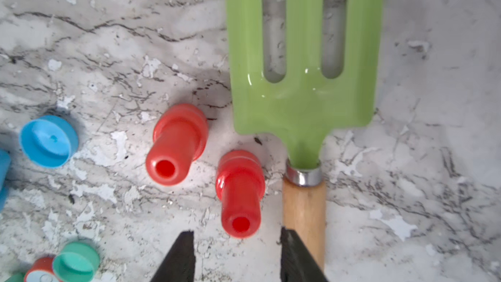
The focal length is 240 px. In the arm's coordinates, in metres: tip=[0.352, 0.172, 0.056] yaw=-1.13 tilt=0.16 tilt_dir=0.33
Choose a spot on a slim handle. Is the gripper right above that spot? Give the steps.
Slim handle: at (303, 201)
Going straight down, the gripper lands at: (232, 226)
Gap right in the image ≈ 0.035 m
Gap up in the image ≈ 0.000 m
Image right, in the arm's axes = (cos(yaw), sin(yaw)) = (cos(-1.13), sin(-1.13)) = (0.427, -0.904)
Image up, in the arm's axes = (-sin(yaw), cos(yaw)) = (0.904, 0.427)
Move = gap right · image right + gap up · image up = 0.035 · (0.427, -0.904) + 0.000 · (0.904, 0.427) = (0.015, -0.032) m
Goal = tip + move = (0.352, 0.172) + (0.015, -0.032) = (0.367, 0.140) m
Length of the move = √(0.015² + (-0.032)²) = 0.035 m
Lined up (within 0.02 m)? 0.035 ≥ 0.02, so no
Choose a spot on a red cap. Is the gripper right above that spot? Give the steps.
Red cap: at (240, 183)
Going straight down, the gripper lands at: (232, 226)
Gap right in the image ≈ 0.004 m
Gap up in the image ≈ 0.011 m
Image right, in the arm's axes = (cos(yaw), sin(yaw)) = (cos(-1.13), sin(-1.13)) = (0.427, -0.904)
Image up, in the arm's axes = (-sin(yaw), cos(yaw)) = (0.904, 0.427)
Move = gap right · image right + gap up · image up = 0.004 · (0.427, -0.904) + 0.011 · (0.904, 0.427) = (0.012, 0.001) m
Goal = tip + move = (0.352, 0.172) + (0.012, 0.001) = (0.364, 0.173) m
Length of the move = √(0.012² + 0.001²) = 0.012 m
Lined up (within 0.02 m)? 0.012 < 0.02, so yes
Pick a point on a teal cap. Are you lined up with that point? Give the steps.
Teal cap: at (75, 264)
Going straight down, the gripper lands at: (232, 226)
Gap right in the image ≈ -0.103 m
Gap up in the image ≈ -0.063 m
Image right, in the arm's axes = (cos(yaw), sin(yaw)) = (cos(-1.13), sin(-1.13)) = (0.427, -0.904)
Image up, in the arm's axes = (-sin(yaw), cos(yaw)) = (0.904, 0.427)
Move = gap right · image right + gap up · image up = -0.103 · (0.427, -0.904) + (-0.063) · (0.904, 0.427) = (-0.101, 0.066) m
Goal = tip + move = (0.352, 0.172) + (-0.101, 0.066) = (0.251, 0.238) m
Length of the move = √((-0.101)² + 0.066²) = 0.121 m
Lined up (within 0.02 m)? 0.121 ≥ 0.02, so no
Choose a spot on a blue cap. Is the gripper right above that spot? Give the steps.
Blue cap: at (49, 140)
Going straight down, the gripper lands at: (232, 226)
Gap right in the image ≈ -0.100 m
Gap up in the image ≈ 0.021 m
Image right, in the arm's axes = (cos(yaw), sin(yaw)) = (cos(-1.13), sin(-1.13)) = (0.427, -0.904)
Image up, in the arm's axes = (-sin(yaw), cos(yaw)) = (0.904, 0.427)
Move = gap right · image right + gap up · image up = -0.100 · (0.427, -0.904) + 0.021 · (0.904, 0.427) = (-0.024, 0.099) m
Goal = tip + move = (0.352, 0.172) + (-0.024, 0.099) = (0.328, 0.271) m
Length of the move = √((-0.024)² + 0.099²) = 0.102 m
Lined up (within 0.02 m)? 0.102 ≥ 0.02, so no
